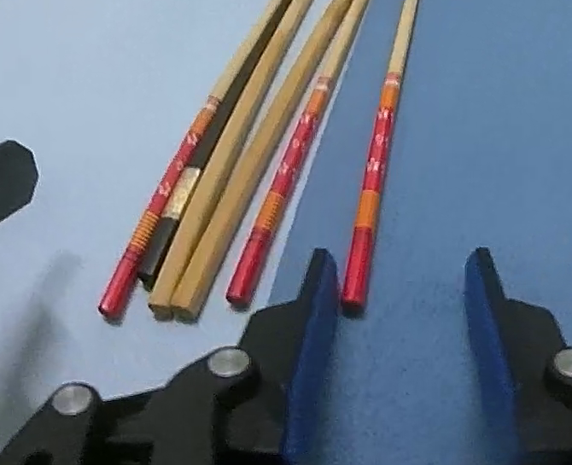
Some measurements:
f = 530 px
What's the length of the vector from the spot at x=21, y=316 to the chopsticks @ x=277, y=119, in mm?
110 mm
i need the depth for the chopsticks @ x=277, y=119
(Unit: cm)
17 cm
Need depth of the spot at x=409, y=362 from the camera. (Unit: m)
0.12 m
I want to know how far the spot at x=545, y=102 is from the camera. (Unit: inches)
6 in
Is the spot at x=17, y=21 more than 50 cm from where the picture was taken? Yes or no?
no
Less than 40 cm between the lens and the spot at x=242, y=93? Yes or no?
yes
